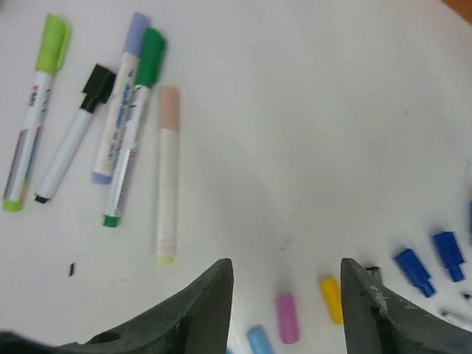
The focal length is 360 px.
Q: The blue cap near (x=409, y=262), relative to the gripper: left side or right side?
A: It's right for the blue cap near (x=409, y=262).
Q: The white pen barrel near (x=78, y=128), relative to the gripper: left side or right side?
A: It's left for the white pen barrel near (x=78, y=128).
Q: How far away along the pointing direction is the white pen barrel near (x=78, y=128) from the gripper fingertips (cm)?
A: 12.7 cm in the pointing direction.
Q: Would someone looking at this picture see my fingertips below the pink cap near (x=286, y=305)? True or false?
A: False.
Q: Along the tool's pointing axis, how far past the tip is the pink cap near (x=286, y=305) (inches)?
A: That'd be 1.1 in.
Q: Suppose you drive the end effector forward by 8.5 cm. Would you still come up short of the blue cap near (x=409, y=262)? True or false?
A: false
